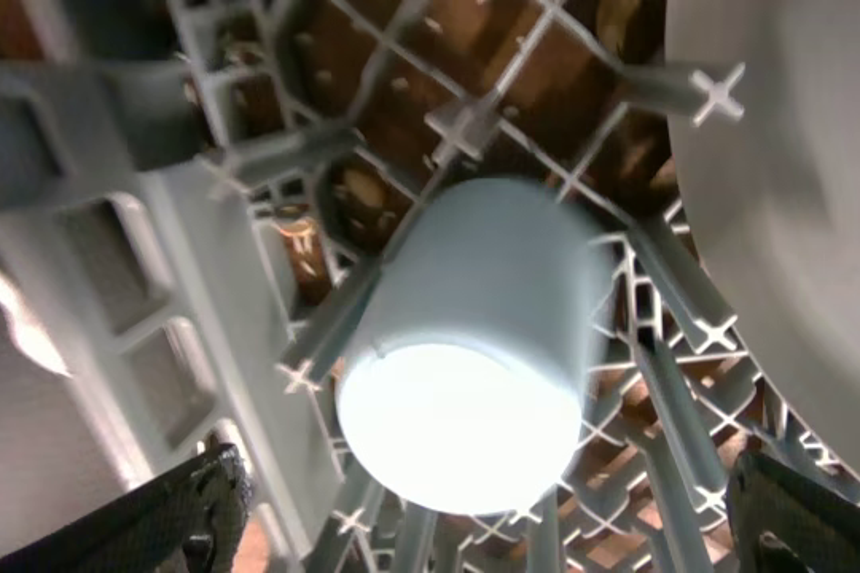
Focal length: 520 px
* **the grey plate @ <840, 193> left/right of gripper:** Right
* **TCP advance needed to reach the grey plate @ <840, 193>:** 0.105 metres
* **the grey plate @ <840, 193> vertical displacement from gripper boresight, wrist camera:** 0.026 metres up
